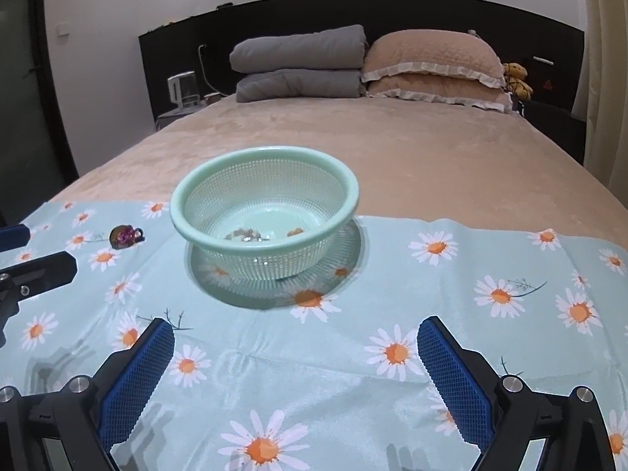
Q: What is the Euclidean distance between the daisy-print cloth at 296,422 and the basket at 263,213?
A: 0.281 m
Q: is the basket over 0.41 m wide
(yes/no)
A: no
Q: When you look at this photo, can you tell me which of the two, the basket or the daisy-print cloth, is positioned farther away from the camera that took it?
A: the basket
